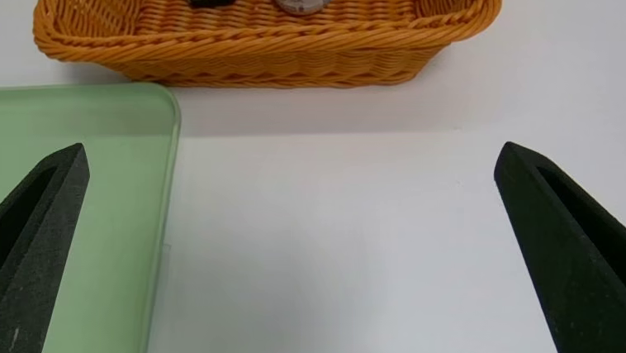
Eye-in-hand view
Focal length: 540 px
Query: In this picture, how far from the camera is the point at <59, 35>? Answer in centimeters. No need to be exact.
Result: 32cm
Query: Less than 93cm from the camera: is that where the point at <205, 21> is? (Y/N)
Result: Y
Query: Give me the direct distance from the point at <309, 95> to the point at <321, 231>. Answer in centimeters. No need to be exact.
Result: 11cm
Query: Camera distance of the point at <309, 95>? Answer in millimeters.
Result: 401mm
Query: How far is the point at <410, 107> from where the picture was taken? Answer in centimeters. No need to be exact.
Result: 39cm
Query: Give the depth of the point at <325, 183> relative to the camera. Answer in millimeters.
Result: 367mm
